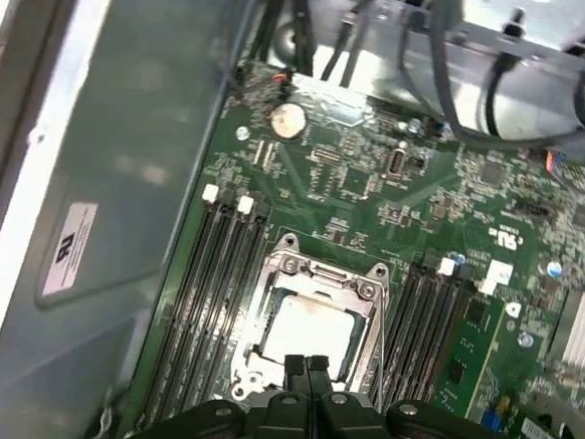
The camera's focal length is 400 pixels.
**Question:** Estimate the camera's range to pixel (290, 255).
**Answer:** 230mm from the camera.

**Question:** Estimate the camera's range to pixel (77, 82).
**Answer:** 87mm from the camera.

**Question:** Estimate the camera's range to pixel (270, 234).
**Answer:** 235mm from the camera.

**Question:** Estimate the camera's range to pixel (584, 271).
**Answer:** 233mm from the camera.

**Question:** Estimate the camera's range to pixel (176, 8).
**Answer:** 139mm from the camera.

